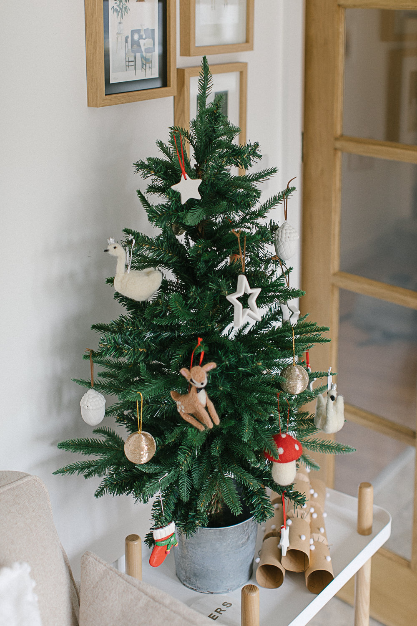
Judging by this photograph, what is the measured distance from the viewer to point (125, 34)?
109cm

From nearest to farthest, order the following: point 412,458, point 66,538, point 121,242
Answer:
point 121,242 → point 66,538 → point 412,458

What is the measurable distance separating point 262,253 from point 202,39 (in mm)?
495

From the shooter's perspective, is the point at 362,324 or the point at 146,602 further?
the point at 362,324

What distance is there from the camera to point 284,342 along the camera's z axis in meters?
0.97

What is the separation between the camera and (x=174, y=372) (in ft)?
3.36

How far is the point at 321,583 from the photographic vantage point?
109 centimetres

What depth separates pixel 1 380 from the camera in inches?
41.1

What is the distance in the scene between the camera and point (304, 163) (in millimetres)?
1658

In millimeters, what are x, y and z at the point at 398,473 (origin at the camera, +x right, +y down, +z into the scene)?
(537, 453, 1672)

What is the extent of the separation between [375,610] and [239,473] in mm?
1076

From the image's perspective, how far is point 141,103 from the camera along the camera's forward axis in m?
1.18

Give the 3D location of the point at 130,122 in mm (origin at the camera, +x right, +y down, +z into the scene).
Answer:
(-154, -375, 1167)

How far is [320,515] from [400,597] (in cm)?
71

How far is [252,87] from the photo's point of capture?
1.47 meters

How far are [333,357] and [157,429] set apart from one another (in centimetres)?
84

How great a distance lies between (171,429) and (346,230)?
2.91 ft

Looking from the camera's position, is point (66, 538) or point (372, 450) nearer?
point (66, 538)

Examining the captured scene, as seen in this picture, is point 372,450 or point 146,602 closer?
point 146,602

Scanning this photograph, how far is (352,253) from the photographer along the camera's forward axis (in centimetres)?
165

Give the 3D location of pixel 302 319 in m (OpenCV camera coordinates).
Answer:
(0.16, 0.01, 1.02)

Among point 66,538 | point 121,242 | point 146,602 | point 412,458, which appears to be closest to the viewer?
point 146,602

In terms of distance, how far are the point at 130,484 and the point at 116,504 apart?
0.37 metres
